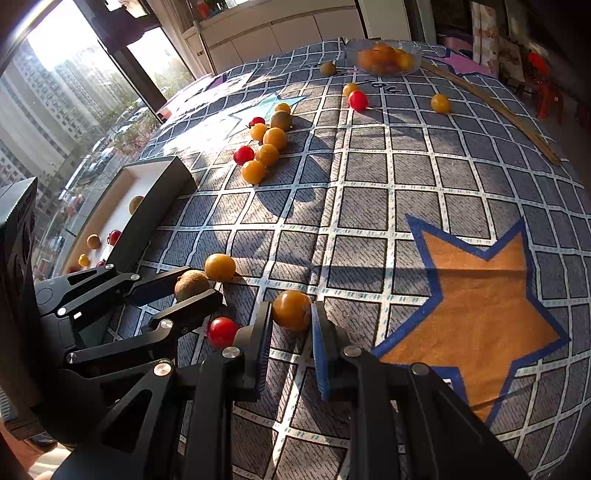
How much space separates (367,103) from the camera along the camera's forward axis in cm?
20.2

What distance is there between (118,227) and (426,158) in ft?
1.26

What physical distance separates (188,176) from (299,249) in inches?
7.16

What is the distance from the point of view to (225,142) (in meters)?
0.26

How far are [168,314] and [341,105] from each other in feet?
0.91

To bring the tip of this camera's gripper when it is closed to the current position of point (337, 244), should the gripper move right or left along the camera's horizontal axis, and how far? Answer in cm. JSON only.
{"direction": "right", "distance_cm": 3.0}

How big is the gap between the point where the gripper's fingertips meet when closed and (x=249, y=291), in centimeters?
3.6

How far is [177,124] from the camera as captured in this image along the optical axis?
37.5cm

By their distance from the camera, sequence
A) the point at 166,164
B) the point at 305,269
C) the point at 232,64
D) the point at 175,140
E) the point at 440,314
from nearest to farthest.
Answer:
the point at 440,314 → the point at 305,269 → the point at 166,164 → the point at 175,140 → the point at 232,64

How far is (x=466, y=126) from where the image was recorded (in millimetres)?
156

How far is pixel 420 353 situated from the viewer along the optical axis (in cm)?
9.8

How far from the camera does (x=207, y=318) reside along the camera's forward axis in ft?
0.50

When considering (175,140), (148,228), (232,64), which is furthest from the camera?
(232,64)

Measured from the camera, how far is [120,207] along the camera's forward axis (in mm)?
296

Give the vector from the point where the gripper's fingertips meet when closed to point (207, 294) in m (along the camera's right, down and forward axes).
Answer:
(-0.054, -0.010, 0.008)

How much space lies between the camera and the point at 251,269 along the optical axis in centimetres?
15.7

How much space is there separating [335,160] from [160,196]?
0.611 ft

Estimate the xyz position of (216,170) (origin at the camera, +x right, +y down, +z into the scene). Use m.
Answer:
(-0.083, -0.092, 0.236)

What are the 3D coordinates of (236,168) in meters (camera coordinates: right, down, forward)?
(-0.056, -0.088, 0.223)

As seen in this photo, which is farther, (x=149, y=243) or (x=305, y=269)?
(x=149, y=243)

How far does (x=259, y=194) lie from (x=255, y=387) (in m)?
0.16

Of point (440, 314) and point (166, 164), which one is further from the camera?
point (166, 164)

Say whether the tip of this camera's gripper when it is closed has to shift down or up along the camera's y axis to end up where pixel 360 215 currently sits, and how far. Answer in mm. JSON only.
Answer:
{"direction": "up", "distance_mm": 62}

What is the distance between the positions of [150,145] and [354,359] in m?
0.52

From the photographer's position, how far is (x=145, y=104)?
3.224ft

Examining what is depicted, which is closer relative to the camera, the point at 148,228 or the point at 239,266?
the point at 239,266

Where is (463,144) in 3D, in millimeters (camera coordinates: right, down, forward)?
(163, -101, 148)
